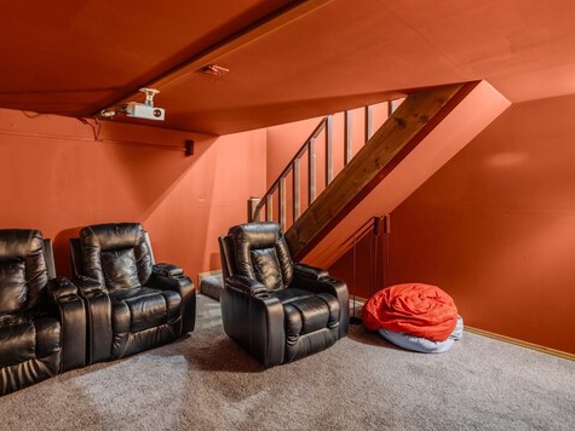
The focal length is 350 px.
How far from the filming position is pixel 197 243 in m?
4.61

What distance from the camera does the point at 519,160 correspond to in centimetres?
316

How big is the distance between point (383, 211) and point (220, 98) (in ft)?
7.10

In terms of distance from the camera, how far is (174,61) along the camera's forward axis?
2.04 metres

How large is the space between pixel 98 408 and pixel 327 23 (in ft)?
8.39

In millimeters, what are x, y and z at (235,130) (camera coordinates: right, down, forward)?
(-655, -1070, 4305)

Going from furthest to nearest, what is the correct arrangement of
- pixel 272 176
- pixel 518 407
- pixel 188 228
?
pixel 272 176, pixel 188 228, pixel 518 407

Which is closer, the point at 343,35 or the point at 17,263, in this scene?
the point at 343,35

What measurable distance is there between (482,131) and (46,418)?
4048 mm

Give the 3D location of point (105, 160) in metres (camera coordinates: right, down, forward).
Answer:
(-1.99, -0.61, 3.75)

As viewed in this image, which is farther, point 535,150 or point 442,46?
point 535,150

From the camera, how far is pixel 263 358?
268 centimetres

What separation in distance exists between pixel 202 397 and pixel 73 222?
2.35m

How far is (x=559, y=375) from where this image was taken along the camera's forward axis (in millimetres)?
2699

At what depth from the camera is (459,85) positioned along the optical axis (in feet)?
8.25

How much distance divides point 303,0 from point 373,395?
7.75 feet

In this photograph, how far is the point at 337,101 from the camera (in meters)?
2.85

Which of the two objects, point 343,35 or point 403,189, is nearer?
point 343,35

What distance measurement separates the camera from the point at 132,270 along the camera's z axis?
3.40m

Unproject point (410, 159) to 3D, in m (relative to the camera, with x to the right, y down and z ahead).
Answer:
(1.07, -0.50, 3.06)

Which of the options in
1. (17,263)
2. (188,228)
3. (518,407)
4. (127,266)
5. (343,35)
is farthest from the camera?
(188,228)

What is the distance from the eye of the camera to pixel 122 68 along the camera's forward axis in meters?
2.14

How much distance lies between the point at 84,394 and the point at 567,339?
12.3 feet
